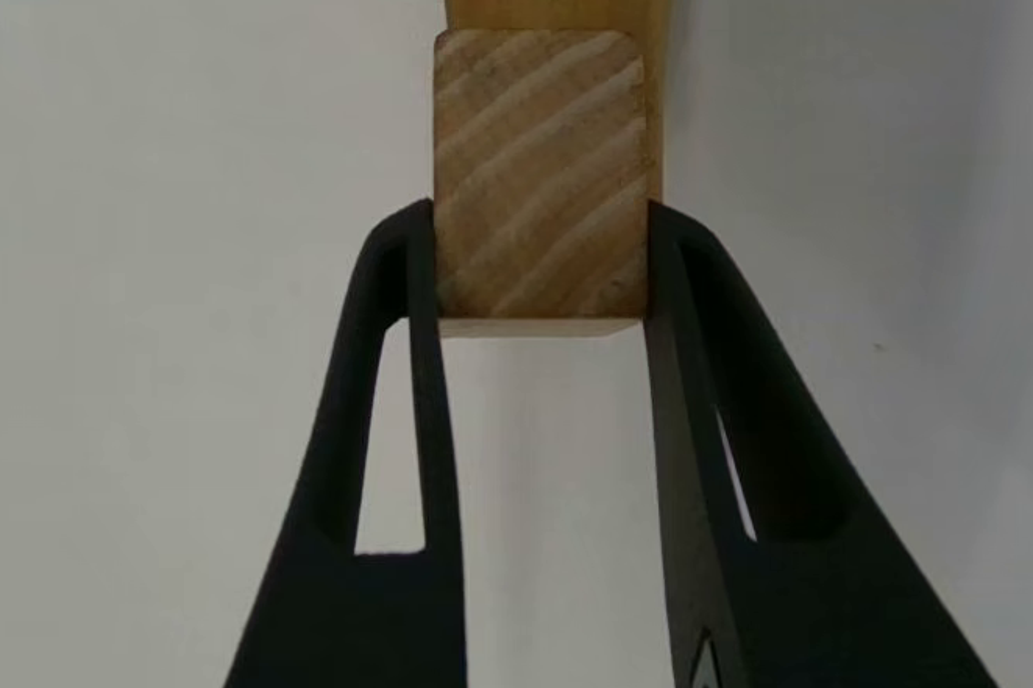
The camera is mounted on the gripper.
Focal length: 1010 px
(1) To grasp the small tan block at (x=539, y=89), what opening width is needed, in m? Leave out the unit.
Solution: 0.025
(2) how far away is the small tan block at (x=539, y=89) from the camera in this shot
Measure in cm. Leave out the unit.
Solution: 11.7
